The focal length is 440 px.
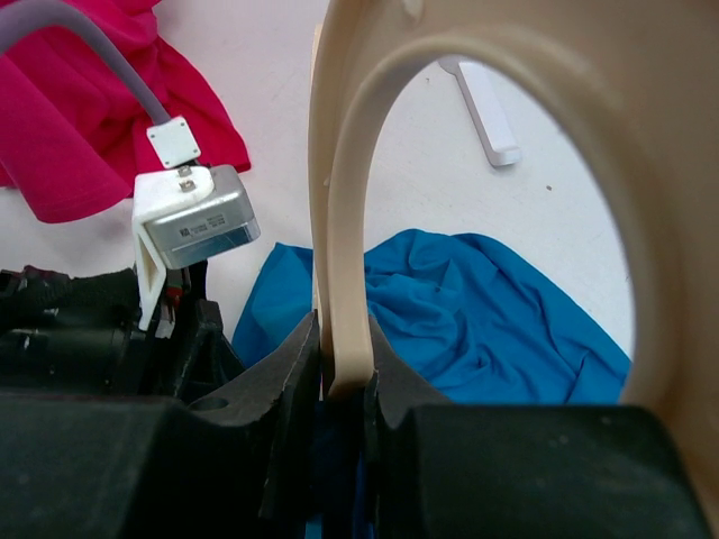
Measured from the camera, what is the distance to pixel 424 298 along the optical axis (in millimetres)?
381

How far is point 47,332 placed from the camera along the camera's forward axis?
186 mm

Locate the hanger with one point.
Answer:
[336, 213]

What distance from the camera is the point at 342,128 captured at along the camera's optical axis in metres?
0.112

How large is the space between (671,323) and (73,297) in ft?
0.727

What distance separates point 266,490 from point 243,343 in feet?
1.150

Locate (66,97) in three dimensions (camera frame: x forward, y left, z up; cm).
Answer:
(37.0, 24.9, 15.3)

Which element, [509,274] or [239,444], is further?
[509,274]

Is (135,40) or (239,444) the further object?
(135,40)

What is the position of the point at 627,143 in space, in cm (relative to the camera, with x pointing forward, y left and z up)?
(6.2, -3.8, 1.9)

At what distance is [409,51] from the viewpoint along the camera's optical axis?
0.088 meters

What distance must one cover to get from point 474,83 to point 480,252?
8.97 inches

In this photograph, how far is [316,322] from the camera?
133 mm

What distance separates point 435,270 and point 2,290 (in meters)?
0.327

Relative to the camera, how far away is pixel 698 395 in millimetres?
61

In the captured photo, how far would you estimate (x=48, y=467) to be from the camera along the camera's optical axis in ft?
0.101

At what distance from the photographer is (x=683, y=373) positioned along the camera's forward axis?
0.063m

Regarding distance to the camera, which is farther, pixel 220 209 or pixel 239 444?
pixel 220 209
